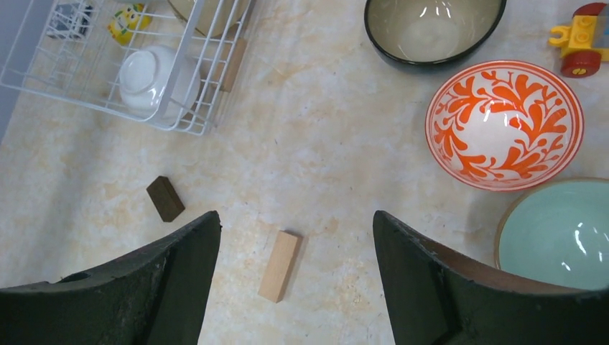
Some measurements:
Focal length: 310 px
Q: From the camera's view, if a tape measure were pulled out from the toy vehicle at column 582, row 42 to reach the gripper, which way would it extend, left or right?
A: Left
Q: Seen from the wrist camera, if the gripper carried a box over to the toy vehicle, which way would the gripper move, right or left?
A: Right
Q: Taking max over x of the image's centre point and the dark bowl at column 426, row 32, which would be picked, the centre or the object?
A: The object
